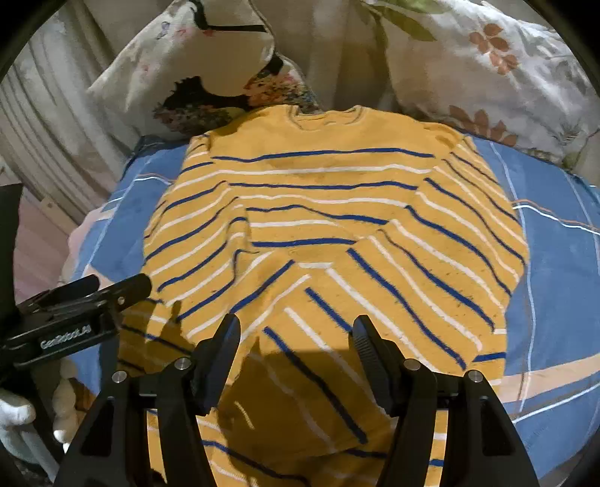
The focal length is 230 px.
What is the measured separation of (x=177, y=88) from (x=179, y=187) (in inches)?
7.32

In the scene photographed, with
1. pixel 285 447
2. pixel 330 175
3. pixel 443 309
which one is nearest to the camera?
pixel 285 447

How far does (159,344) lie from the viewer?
0.634 ft

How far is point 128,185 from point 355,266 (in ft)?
1.524

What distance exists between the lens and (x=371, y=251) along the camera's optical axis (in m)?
0.177

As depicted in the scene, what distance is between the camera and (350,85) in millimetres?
318

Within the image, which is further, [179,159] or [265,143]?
[179,159]

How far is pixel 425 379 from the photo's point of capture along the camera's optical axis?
60 mm

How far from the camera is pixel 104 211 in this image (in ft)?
1.145

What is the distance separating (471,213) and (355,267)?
138 mm

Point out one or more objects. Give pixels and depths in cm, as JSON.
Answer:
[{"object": "striped sweater", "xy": [337, 225], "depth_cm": 21.2}]

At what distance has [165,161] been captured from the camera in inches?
14.48

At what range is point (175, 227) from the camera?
242 millimetres

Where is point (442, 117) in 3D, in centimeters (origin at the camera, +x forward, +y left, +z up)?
(27.1, -24.0, 22.7)

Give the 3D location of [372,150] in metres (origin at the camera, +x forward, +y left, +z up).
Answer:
(0.237, -0.088, 0.121)

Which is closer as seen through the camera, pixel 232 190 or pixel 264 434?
pixel 264 434

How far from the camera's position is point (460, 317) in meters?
0.141

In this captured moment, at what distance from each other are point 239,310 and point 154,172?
0.348 metres
